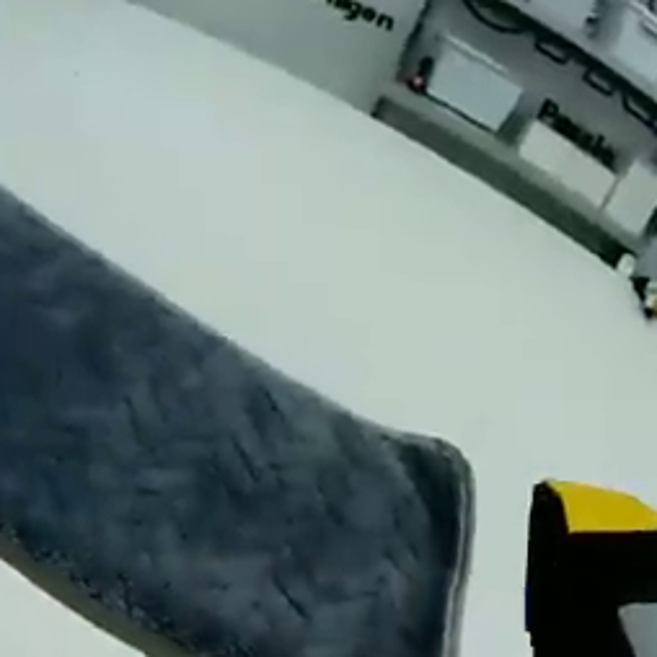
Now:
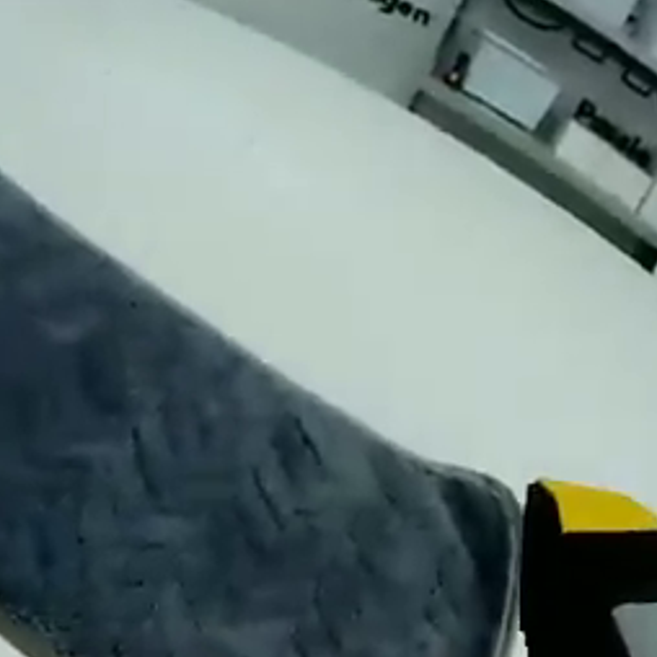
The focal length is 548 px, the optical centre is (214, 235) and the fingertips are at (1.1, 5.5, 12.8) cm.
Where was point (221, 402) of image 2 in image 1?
[199, 376]
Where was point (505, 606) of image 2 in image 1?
[458, 554]
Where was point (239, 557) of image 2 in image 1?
[222, 502]
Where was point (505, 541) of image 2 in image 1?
[455, 495]
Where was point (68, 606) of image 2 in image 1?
[81, 542]
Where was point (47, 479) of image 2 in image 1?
[54, 440]
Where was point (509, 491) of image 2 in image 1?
[458, 452]
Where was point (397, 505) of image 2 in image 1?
[356, 462]
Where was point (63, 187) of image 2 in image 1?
[48, 192]
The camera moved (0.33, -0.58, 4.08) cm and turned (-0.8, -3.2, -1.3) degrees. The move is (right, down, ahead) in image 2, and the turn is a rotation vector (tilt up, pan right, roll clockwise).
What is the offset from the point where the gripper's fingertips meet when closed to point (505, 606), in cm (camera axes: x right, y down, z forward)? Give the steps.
Same point in image 1: (458, 554)
Lens distortion: too large to triangulate
Depth ≈ 17.2 cm
Right of the camera ≈ 12.6 cm
Down from the camera ≈ 16.1 cm
From the fingertips = (right, down, depth) − fingertips = (12.6, 16.1, 17.2) − (1.1, 5.5, 12.8) = (11.5, 10.6, 4.4) cm
Between the fingers? no
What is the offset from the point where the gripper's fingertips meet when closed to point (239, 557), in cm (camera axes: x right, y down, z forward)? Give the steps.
Same point in image 1: (222, 502)
Lens distortion: too large to triangulate
Depth ≈ 17.4 cm
Right of the camera ≈ 0.9 cm
Down from the camera ≈ 11.7 cm
From the fingertips = (right, down, depth) − fingertips = (0.9, 11.7, 17.4) − (1.1, 5.5, 12.8) = (-0.2, 6.2, 4.6) cm
Between the fingers? no
